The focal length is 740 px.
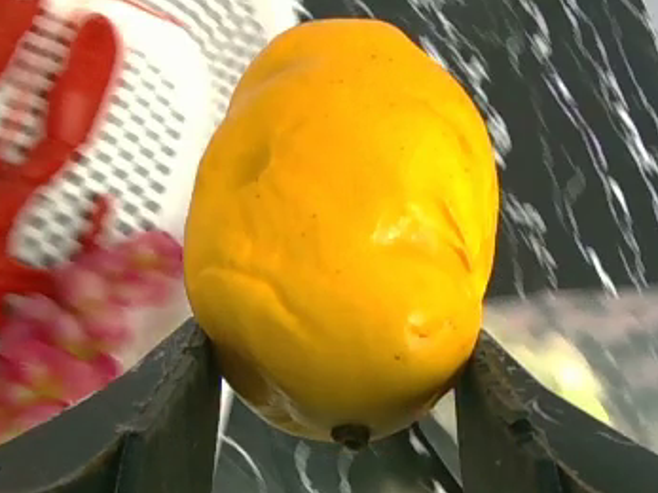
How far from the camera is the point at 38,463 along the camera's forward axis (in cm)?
7.7

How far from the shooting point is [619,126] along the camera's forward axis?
2.083 ft

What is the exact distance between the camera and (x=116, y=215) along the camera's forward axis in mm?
403

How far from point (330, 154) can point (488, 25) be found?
52.4 cm

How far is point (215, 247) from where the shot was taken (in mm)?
121

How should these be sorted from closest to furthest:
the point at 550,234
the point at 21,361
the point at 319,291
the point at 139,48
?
the point at 319,291 < the point at 21,361 < the point at 139,48 < the point at 550,234

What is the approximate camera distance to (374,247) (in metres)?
0.113

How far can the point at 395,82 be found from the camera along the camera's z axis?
0.130 metres

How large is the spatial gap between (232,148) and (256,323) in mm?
31

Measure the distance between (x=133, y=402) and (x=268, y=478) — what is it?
331 mm

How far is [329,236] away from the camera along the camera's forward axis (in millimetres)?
113

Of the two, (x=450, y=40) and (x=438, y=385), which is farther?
(x=450, y=40)

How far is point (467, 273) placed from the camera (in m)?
0.121

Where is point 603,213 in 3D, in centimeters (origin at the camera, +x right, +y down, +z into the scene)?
(22.4, -2.7, 59.2)

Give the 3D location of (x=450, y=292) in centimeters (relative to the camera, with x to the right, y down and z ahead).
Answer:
(1.9, 0.7, 11.7)

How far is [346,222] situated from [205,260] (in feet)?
0.085

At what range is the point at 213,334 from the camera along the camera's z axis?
0.127 meters

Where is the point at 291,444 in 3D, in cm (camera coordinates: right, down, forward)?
(-2.1, 11.3, 42.1)

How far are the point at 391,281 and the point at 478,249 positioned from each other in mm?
21

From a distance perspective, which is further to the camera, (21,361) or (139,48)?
(139,48)

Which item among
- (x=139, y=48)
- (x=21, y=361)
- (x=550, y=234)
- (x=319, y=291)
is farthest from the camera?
(x=550, y=234)

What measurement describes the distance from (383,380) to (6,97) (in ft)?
1.098

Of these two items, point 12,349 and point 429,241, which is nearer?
point 429,241
